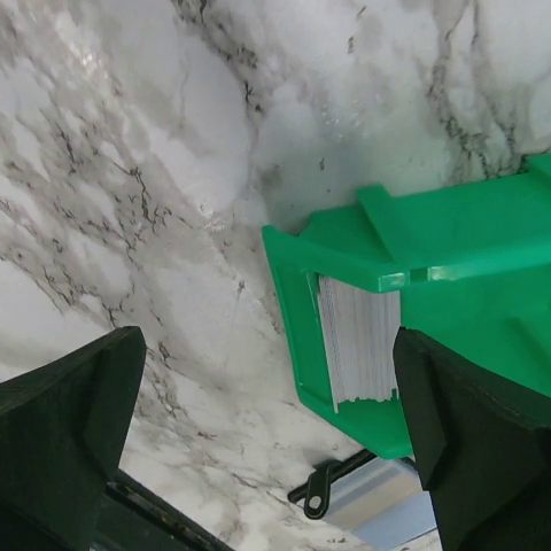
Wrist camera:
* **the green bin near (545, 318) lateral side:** Right
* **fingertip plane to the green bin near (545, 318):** 8 cm
